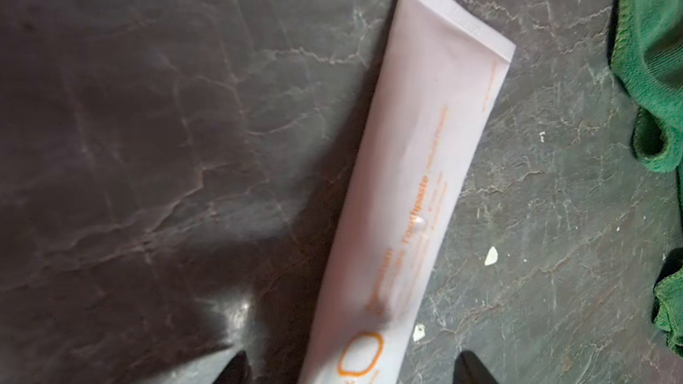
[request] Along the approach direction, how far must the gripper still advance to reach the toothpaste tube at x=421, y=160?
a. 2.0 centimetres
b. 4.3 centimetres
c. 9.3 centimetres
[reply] b
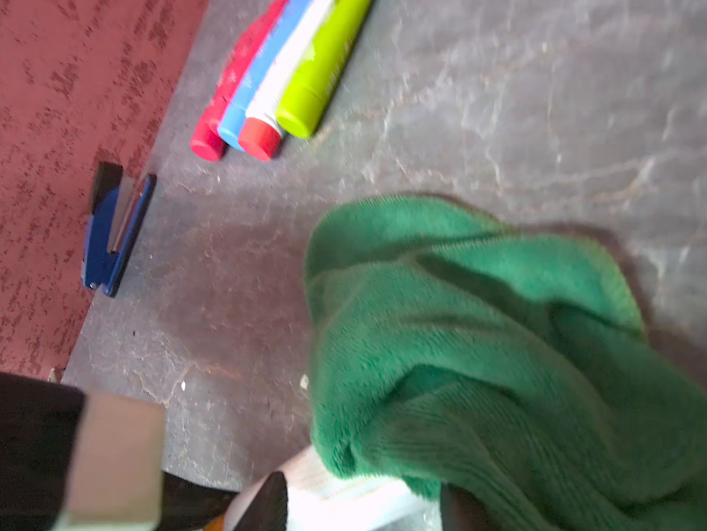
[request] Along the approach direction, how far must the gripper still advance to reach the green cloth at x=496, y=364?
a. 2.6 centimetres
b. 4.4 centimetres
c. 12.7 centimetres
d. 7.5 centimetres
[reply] a
